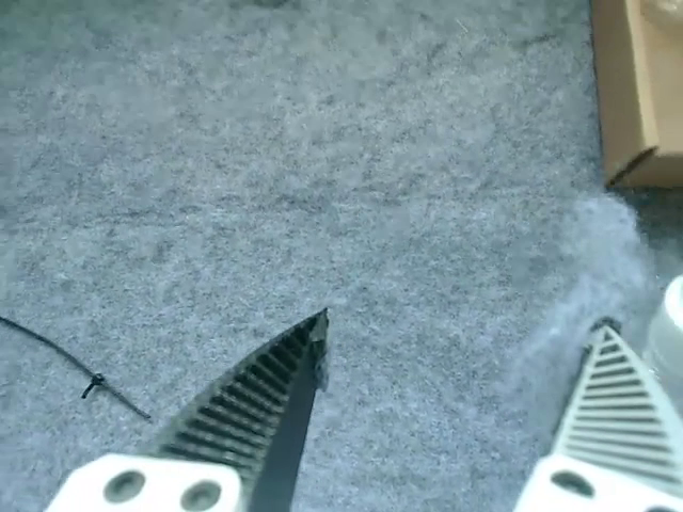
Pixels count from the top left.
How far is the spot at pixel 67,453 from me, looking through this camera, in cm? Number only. 24.1
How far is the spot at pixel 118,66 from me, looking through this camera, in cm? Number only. 27.8
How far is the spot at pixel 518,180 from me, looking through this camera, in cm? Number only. 23.2
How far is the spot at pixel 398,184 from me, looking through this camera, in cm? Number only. 24.1
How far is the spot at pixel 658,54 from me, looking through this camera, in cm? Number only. 23.1
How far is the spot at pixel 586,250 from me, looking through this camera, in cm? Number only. 22.1
